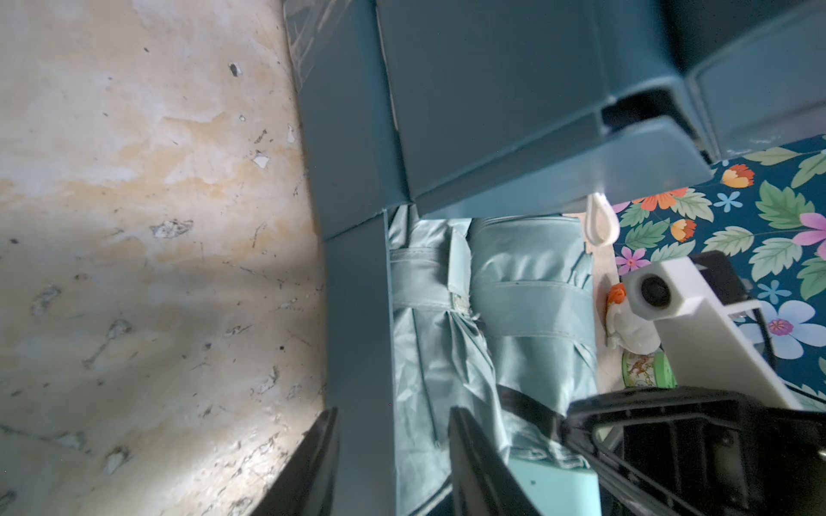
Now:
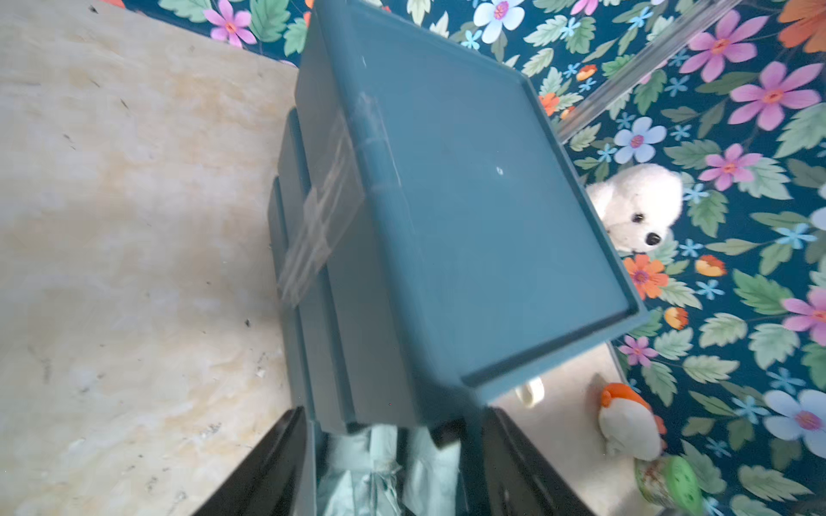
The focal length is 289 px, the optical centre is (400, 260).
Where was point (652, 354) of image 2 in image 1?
[645, 265]
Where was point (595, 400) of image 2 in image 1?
[603, 298]
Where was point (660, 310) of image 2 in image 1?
[668, 222]
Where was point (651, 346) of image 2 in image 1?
[646, 257]
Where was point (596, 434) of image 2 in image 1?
[602, 328]
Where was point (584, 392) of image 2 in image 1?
[597, 289]
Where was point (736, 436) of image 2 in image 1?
hidden
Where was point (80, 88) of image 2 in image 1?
out of view
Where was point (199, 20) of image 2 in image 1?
out of view
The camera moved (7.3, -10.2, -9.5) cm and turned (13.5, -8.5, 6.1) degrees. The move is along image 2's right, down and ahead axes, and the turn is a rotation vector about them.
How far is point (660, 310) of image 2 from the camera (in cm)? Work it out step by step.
In image 1: (668, 222)
Lens distortion: small
With the camera's turn undone = (668, 222) rotated by (-13.5, 8.5, -6.1) degrees = (752, 255)
Parallax in x = 752 - 660 = 92 px
Pixels from centre = 752 - 400 = 352 px
Depth = (focal length * move right - pixels from centre * move ahead) / parallax = (289 * 7.3 - 352 * (-9.5)) / 92 = (2109.7 - (-3344)) / 92 = 5453.7 / 92 = 59.3 cm
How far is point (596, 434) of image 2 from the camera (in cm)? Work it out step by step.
In image 1: (602, 328)
Lens distortion: small, but non-square pixels can throw off triangulation
Depth by eye ~ 45.8 cm
